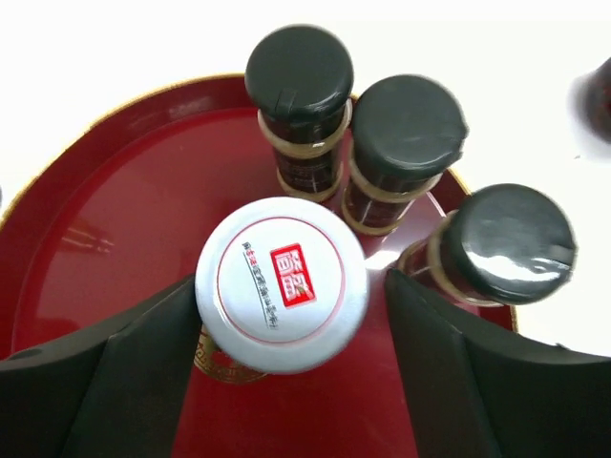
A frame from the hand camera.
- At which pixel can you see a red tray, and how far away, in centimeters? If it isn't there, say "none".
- (95,219), 24.2 cm
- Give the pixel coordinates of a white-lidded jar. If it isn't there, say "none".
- (282,283)
